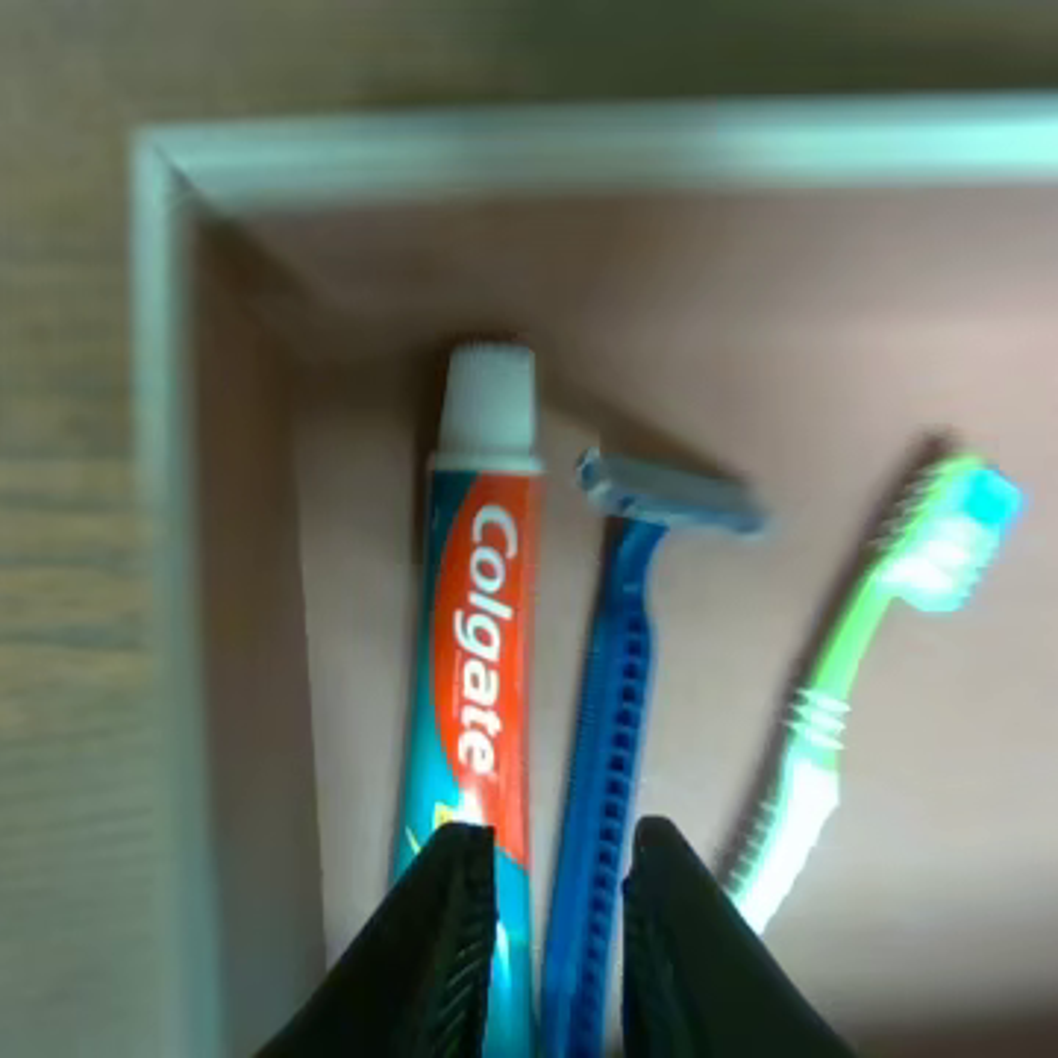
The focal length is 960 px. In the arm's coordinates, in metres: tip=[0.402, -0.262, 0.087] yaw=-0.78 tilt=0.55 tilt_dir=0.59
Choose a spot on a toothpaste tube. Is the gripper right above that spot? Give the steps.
Toothpaste tube: at (465, 759)
Spot straight below the gripper: (479, 755)
Gap right in the picture ≈ -0.002 m
Gap up in the picture ≈ -0.001 m
Picture right, in the arm's axes = (cos(yaw), sin(yaw)) = (cos(-0.78), sin(-0.78)) = (0.711, -0.703)
Picture up, in the arm's axes = (-sin(yaw), cos(yaw)) = (0.703, 0.711)
Move = gap right × picture right + gap up × picture up = -0.002 × (0.711, -0.703) + (-0.001) × (0.703, 0.711) = (-0.002, 0.001) m
New position = tip + move = (0.402, -0.262) + (-0.002, 0.001) = (0.400, -0.261) m
Length of the move = √((-0.002)² + 0.001²) = 0.002 m
Lined up (within 0.02 m)? 0.002 < 0.02, so yes
